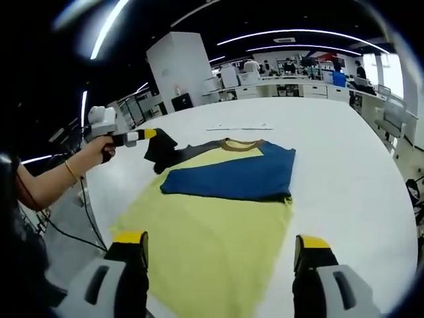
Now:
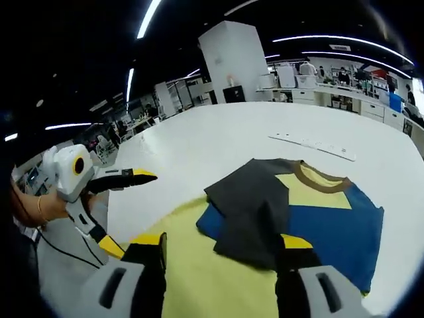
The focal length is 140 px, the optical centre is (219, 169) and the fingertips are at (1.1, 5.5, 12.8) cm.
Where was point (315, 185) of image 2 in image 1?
[235, 149]
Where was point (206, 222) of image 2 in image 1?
[166, 186]
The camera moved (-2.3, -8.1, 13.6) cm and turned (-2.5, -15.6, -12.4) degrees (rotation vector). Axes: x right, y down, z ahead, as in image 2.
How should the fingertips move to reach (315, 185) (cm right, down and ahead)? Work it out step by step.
Same point in image 1: (235, 149)
Lens distortion: too large to triangulate
Estimated depth ~ 22.3 cm
Right of the camera ~ 18.4 cm
Down from the camera ~ 2.9 cm
From the fingertips = (right, down, depth) - fingertips = (18.4, 2.9, 22.3) - (1.1, 5.5, 12.8) = (17.3, -2.6, 9.5) cm
Between the fingers? no
